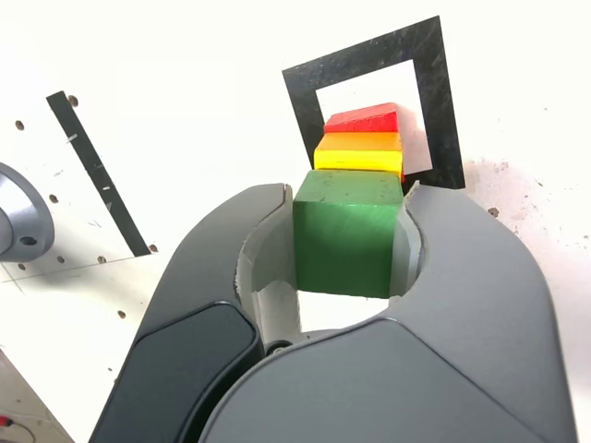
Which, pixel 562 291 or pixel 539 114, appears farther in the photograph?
pixel 562 291

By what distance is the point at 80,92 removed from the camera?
0.903 feet

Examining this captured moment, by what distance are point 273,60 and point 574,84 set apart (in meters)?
0.176

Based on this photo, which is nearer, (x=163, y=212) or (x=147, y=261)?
(x=163, y=212)

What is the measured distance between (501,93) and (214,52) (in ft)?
0.596

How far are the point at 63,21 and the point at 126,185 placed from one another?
0.409ft

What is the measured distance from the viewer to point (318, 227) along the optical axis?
0.120 meters

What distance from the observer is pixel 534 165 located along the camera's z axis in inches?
8.82

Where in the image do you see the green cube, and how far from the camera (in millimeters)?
(349, 231), 119 millimeters

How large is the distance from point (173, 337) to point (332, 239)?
0.064 m

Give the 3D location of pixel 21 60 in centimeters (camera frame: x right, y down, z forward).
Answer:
(-20.9, -12.4, 27.5)

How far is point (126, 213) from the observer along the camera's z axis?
31.6 cm

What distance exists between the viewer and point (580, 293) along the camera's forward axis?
0.830ft

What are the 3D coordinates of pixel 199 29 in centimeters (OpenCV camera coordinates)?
(-6.1, -12.6, 23.5)

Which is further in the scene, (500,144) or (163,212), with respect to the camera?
(163,212)

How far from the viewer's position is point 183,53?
0.244m

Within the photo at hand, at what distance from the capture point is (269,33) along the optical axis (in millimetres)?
226

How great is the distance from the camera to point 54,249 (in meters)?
0.357
